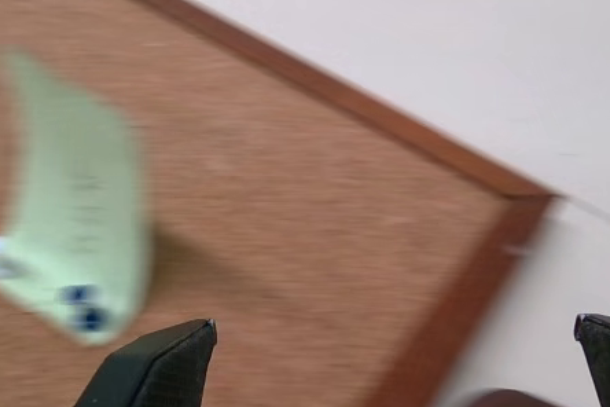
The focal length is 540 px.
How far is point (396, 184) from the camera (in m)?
0.211
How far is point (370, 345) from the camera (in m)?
0.164
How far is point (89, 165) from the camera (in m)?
0.149
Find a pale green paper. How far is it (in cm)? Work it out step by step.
Location: (77, 230)
Opposite edges: (46, 318), (90, 94)
Apparent size = √((90 - 46)² + (318 - 94)²) = 228 px
Real size ≈ 6.4 cm
Distance = focal length × real size / apparent size = 540 × 6.4 / 228 = 15.2 cm
